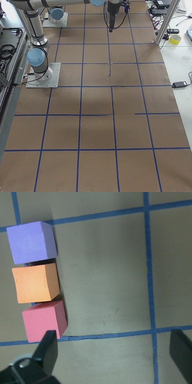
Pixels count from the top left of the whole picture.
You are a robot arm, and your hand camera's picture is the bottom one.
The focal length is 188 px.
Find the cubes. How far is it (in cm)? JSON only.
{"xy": [35, 282], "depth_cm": 32.0}
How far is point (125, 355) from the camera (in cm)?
39.8
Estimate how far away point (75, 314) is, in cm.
38.8
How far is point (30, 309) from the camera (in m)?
0.340
